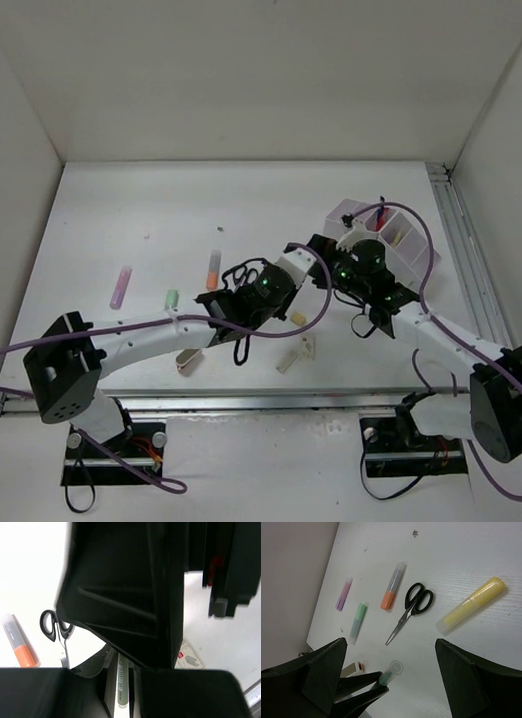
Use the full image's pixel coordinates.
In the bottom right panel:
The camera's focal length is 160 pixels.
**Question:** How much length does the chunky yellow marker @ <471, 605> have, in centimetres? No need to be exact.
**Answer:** 12 cm

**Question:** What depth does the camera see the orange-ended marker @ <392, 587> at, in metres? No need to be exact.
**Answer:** 0.37 m

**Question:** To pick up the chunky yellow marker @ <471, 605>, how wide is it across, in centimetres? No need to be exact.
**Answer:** 2 cm

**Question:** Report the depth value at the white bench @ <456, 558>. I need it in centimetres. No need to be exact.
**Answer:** 29 cm

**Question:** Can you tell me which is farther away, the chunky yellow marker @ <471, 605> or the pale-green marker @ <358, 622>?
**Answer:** the pale-green marker

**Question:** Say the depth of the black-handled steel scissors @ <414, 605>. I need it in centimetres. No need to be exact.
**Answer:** 33 cm

